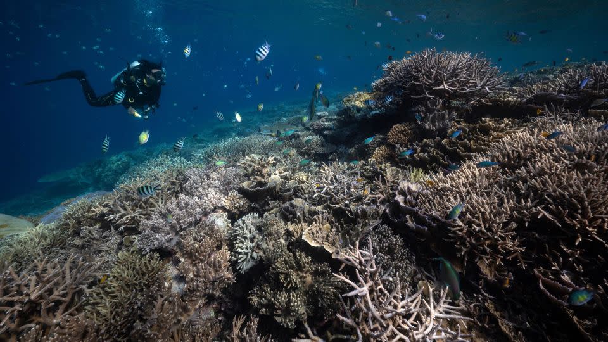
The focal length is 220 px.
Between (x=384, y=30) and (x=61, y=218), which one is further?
(x=384, y=30)

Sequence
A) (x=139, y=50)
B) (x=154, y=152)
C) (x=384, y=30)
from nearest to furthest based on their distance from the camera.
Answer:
(x=154, y=152), (x=384, y=30), (x=139, y=50)

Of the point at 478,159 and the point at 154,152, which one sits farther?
the point at 154,152

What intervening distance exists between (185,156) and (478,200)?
1665 centimetres

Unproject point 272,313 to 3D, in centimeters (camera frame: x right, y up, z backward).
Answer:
(-45, -206, -318)

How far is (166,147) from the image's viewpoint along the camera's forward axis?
71.7ft

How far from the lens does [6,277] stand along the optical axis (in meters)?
3.02

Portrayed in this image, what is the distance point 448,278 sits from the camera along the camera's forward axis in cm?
231

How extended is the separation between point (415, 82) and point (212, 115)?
197 feet

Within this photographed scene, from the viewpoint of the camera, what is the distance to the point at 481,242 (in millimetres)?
2742

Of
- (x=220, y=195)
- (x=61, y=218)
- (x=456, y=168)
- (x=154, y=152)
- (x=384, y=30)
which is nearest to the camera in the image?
(x=456, y=168)

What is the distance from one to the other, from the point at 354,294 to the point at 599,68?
7415 mm

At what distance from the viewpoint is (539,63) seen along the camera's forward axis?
9.69 meters

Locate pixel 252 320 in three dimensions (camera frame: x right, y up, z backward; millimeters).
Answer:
(-727, -2109, -3105)

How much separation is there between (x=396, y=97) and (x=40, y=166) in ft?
348

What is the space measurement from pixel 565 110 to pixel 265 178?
6.91m

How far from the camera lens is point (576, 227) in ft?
7.94

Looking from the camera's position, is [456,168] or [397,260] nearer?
[397,260]

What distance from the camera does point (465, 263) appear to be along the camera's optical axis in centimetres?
281

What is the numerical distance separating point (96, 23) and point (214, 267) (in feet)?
162

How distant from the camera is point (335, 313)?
9.33ft

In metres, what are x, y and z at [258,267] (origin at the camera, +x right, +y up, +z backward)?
(-0.81, -1.73, -3.96)

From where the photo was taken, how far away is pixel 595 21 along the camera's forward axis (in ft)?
118
